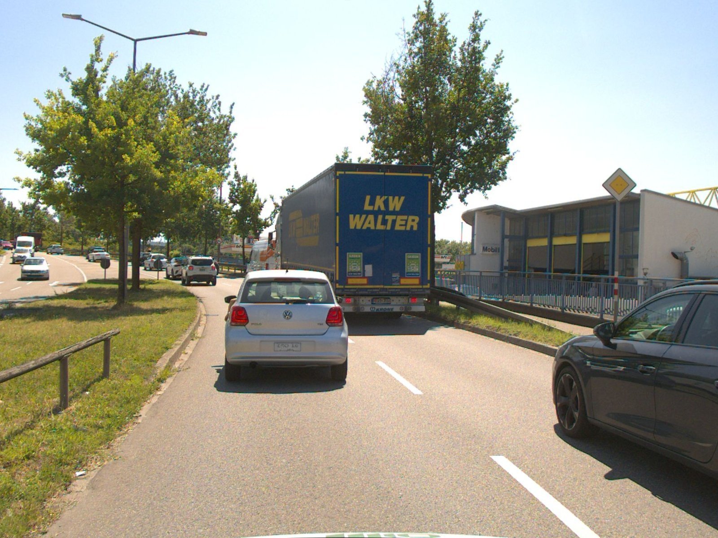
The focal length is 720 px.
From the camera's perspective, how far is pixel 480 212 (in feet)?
164

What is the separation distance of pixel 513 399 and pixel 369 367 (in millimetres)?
3080

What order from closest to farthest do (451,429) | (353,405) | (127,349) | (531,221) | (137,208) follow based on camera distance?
(451,429) < (353,405) < (127,349) < (137,208) < (531,221)

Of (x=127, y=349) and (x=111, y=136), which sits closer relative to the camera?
(x=127, y=349)

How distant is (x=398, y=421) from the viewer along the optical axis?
285 inches

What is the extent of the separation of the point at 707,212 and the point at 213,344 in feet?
105

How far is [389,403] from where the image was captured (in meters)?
8.33

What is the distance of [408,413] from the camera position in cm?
770

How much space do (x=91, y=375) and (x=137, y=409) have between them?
1.88m

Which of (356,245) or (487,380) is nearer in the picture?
(487,380)

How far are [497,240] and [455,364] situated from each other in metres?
39.4

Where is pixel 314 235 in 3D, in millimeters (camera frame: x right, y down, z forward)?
(-1358, -998, 22218)

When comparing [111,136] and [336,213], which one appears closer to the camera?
[336,213]

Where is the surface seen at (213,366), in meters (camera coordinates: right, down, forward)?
(-2.24, 1.44, 11.12)

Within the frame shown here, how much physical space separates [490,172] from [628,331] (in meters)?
17.6

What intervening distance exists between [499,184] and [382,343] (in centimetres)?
1048

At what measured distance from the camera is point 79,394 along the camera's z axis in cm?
770

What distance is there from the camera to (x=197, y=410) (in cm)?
775

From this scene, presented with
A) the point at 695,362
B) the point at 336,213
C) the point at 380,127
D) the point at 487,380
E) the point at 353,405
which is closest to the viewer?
the point at 695,362

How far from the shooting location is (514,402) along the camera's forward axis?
27.7 feet

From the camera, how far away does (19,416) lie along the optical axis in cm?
664

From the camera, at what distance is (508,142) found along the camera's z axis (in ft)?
78.5

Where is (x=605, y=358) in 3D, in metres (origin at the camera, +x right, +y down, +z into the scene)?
(2.08, 0.72, 6.16)
